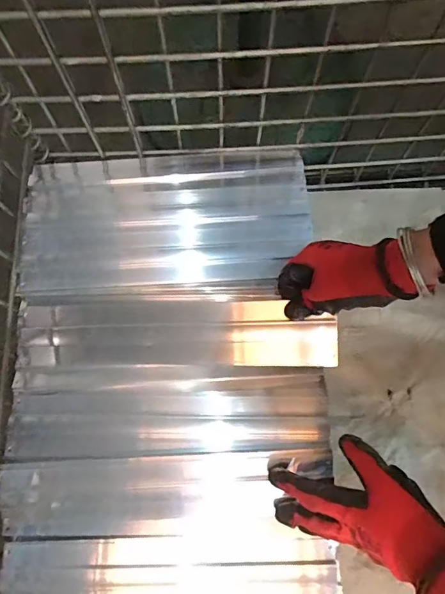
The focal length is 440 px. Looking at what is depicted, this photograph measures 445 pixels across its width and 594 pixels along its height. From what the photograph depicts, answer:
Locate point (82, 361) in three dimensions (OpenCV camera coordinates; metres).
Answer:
(-0.150, 0.069, 0.467)

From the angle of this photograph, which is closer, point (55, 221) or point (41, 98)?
point (41, 98)

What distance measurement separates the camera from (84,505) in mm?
430

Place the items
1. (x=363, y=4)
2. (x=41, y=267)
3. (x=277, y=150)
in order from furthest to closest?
(x=277, y=150)
(x=41, y=267)
(x=363, y=4)

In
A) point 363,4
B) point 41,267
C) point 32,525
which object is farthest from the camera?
point 41,267

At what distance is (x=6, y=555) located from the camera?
425 millimetres

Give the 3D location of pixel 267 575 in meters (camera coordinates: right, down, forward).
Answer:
(0.045, 0.277, 0.434)

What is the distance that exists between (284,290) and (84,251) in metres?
0.226

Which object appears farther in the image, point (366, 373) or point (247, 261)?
point (366, 373)

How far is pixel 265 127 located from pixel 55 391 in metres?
0.380

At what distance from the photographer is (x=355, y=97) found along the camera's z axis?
0.460 metres

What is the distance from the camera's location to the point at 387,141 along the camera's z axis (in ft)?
1.775

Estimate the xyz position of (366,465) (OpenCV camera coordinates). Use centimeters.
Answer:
(11.6, 13.6, 35.2)

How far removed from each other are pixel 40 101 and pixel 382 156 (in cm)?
41.7

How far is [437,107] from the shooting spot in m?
0.482

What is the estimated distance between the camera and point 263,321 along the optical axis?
43.5cm

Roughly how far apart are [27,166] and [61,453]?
0.317 meters

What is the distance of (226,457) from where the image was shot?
43.3cm

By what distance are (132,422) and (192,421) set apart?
6.2cm

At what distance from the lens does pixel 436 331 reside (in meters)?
0.563

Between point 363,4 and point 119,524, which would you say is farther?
point 119,524

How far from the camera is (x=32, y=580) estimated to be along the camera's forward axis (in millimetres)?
424

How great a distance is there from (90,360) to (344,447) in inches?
10.55
